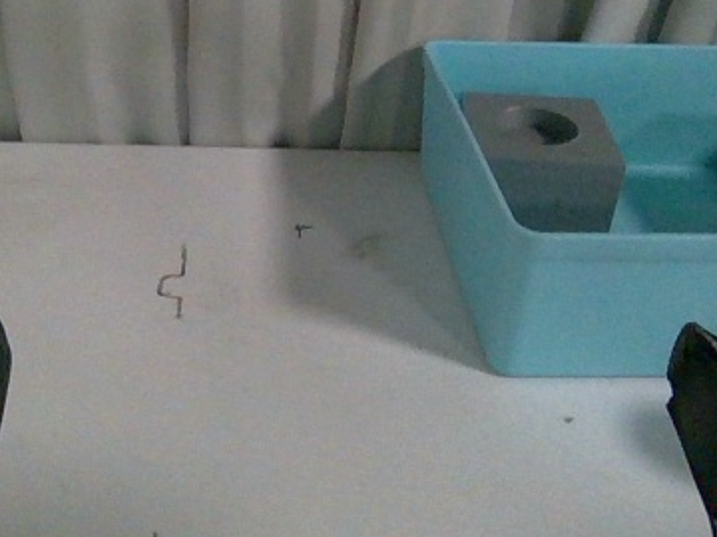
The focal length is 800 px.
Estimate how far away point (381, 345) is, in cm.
45.7
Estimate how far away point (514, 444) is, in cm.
39.8
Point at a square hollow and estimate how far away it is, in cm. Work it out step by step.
Location: (550, 148)
Edges: (486, 163), (624, 163)
Size in pixels = 624 − 486 = 138 px
True size ≈ 7.9 cm
Distance = focal length × true size ÷ size in pixels = 800 × 7.9 ÷ 138 = 45.8 cm
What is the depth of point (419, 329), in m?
0.469
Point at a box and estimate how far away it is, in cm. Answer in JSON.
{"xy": [566, 303], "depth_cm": 39.6}
